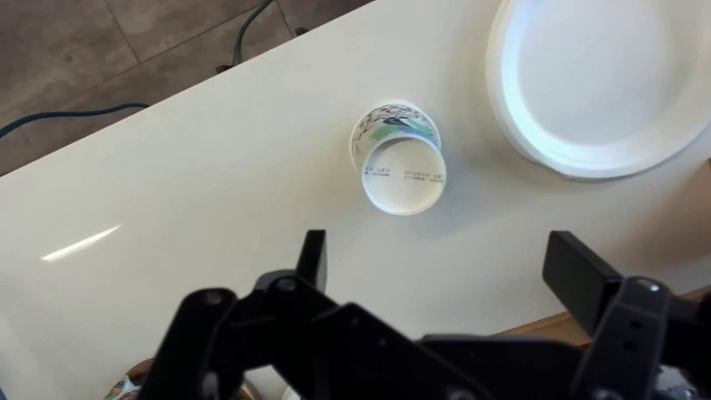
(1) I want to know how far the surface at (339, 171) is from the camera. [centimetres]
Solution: 42.7 cm
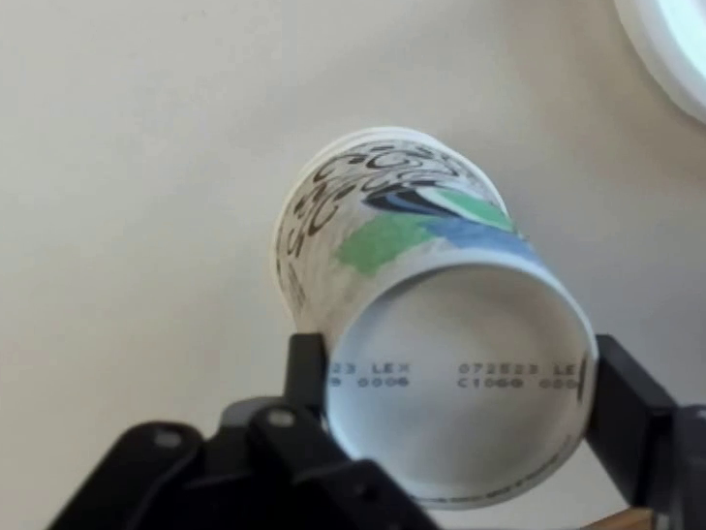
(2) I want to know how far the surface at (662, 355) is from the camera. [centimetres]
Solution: 36.3 cm
